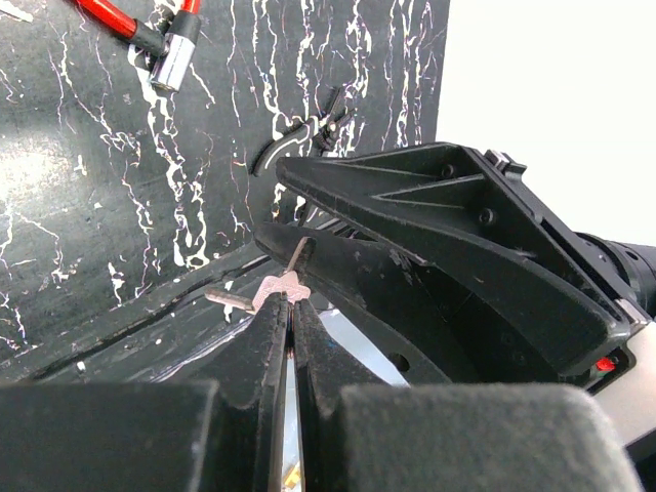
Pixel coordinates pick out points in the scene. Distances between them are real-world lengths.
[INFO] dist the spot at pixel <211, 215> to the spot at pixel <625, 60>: 22.8 in
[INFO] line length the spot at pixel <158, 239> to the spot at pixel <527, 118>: 23.3 in
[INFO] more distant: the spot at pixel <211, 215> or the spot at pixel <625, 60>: The spot at pixel <625, 60>
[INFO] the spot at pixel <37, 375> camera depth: 13.6 in
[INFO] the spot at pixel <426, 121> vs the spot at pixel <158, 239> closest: The spot at pixel <158, 239>
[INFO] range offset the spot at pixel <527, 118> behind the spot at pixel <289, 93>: 9.2 in
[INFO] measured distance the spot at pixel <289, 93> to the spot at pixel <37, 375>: 14.2 in
